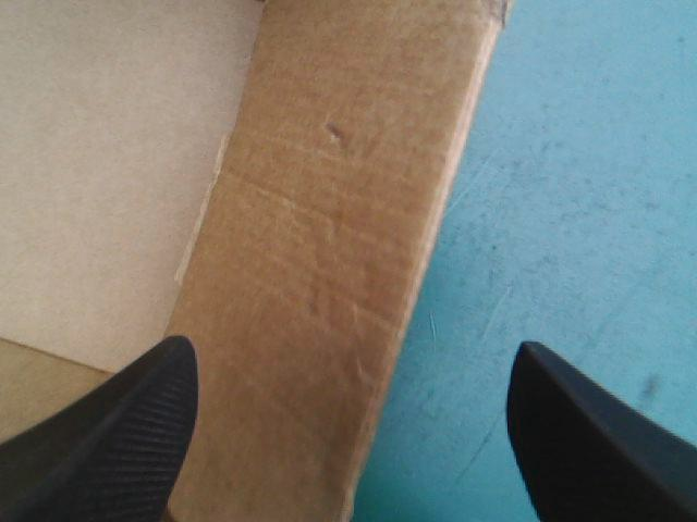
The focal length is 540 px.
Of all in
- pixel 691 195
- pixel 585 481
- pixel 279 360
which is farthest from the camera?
pixel 691 195

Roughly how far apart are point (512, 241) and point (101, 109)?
18.8 centimetres

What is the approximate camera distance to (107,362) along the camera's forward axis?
24.2 cm

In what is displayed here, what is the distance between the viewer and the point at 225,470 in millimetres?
151

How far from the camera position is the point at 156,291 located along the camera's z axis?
0.786ft

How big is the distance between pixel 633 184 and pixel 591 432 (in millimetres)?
172

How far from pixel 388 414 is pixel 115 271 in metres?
0.136

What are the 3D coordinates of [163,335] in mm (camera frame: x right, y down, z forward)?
(-76, 42, 225)

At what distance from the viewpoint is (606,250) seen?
0.230 meters

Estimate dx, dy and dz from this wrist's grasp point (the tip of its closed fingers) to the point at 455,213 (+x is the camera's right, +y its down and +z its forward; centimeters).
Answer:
(4.6, -4.2, 11.0)

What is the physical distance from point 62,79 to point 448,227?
18.0 cm

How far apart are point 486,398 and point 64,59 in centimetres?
23.6

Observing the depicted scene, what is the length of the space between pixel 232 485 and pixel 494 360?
5.11 inches

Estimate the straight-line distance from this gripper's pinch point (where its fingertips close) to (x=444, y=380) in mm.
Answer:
125

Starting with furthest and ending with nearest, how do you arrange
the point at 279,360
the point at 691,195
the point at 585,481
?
the point at 691,195
the point at 279,360
the point at 585,481

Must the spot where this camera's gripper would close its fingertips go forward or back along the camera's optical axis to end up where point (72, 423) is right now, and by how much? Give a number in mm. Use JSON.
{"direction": "back", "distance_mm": 40}

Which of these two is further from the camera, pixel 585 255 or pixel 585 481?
pixel 585 255

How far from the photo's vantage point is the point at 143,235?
239 millimetres

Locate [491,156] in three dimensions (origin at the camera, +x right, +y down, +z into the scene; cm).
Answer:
(6.2, -3.4, 23.1)

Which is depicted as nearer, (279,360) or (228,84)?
(279,360)

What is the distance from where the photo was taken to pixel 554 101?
0.750 ft

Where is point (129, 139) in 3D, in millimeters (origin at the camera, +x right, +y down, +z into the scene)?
(-96, -42, 237)

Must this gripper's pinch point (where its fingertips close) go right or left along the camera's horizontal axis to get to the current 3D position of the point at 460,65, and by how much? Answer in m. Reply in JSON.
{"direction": "right", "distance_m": 0.024}

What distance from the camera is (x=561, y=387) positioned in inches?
3.82

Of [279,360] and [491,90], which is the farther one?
[491,90]

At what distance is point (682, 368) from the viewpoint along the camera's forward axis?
0.230 metres

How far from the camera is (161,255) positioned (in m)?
0.239
